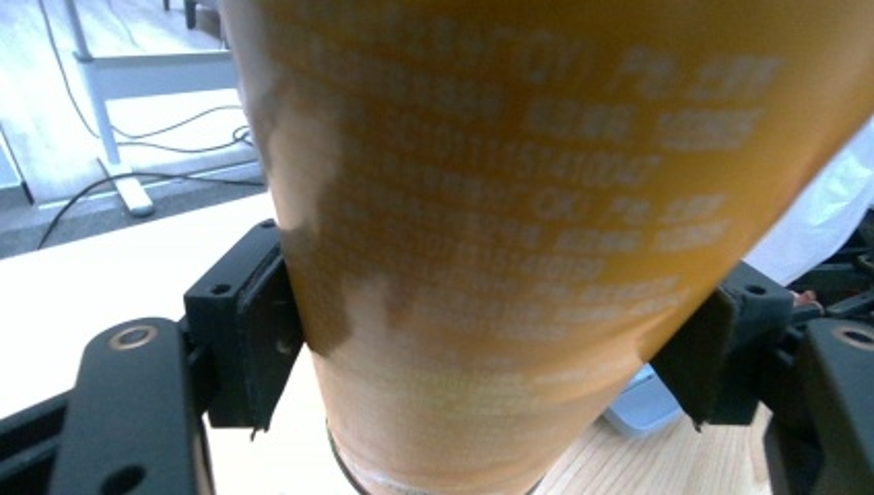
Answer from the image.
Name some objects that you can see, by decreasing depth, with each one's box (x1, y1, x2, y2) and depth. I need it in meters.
- black cable: [231, 124, 256, 146]; 2.002 m
- white metal table frame: [64, 0, 237, 217]; 1.522 m
- gray plastic object: [604, 363, 682, 437]; 0.303 m
- white plastic bag: [744, 120, 874, 285]; 0.206 m

